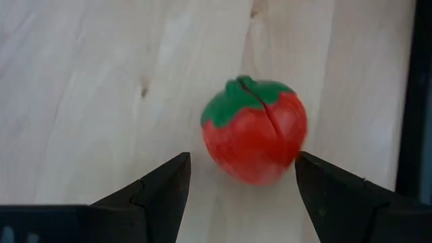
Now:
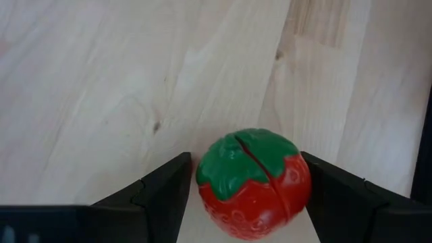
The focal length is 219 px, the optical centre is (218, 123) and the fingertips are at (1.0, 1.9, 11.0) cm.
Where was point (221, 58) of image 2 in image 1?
[198, 23]
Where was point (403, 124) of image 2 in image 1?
[386, 72]
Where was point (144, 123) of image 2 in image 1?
[132, 91]
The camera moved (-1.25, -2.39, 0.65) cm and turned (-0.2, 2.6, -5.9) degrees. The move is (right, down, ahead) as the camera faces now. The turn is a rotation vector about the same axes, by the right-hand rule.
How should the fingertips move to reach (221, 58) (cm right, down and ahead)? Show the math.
Match in image 1: (198, 23)
Lens distortion: small
Corrected for the turn = (198, 23) rotated by (0.2, -2.6, 5.9) degrees = (198, 20)
Shift in y = 20 - 58 = -38 px
Pixels from centre = 20 - 123 = -103 px
Depth = (focal length · move down - pixels from centre · move ahead) / shift = (219 · (-2.39) - (-103) · 0.65) / (-38) = (-523.41 - (-66.95)) / (-38) = -456.46 / (-38) = 12.0 cm
Right of the camera = (x - centre x) · depth / focal length = (221 - 218) · 12.0 / 219 = 0.2 cm
Down from the camera = (y - centre y) · depth / focal length = (58 - 123) · 12.0 / 219 = -3.6 cm
From the fingertips = (right, down, depth) - fingertips = (0.2, -3.6, 12.0) - (1.0, 1.9, 11.0) = (-0.8, -5.5, 1.0) cm
Between the fingers? no
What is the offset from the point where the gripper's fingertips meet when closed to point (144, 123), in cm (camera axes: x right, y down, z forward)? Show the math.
Match in image 1: (132, 91)
Lens distortion: small
Corrected for the turn = (132, 91) rotated by (0.2, -2.6, 5.9) degrees = (124, 80)
Shift in y = 80 - 123 = -43 px
Pixels from centre = 80 - 123 = -43 px
Depth = (focal length · move down - pixels from centre · move ahead) / shift = (219 · (-2.39) - (-43) · 0.65) / (-43) = (-523.41 - (-27.95)) / (-43) = -495.46 / (-43) = 11.5 cm
Right of the camera = (x - centre x) · depth / focal length = (144 - 218) · 11.5 / 219 = -3.9 cm
Down from the camera = (y - centre y) · depth / focal length = (123 - 123) · 11.5 / 219 = 0.0 cm
From the fingertips = (right, down, depth) - fingertips = (-3.9, 0.0, 11.5) - (1.0, 1.9, 11.0) = (-4.9, -1.9, 0.5) cm
Between the fingers? maybe
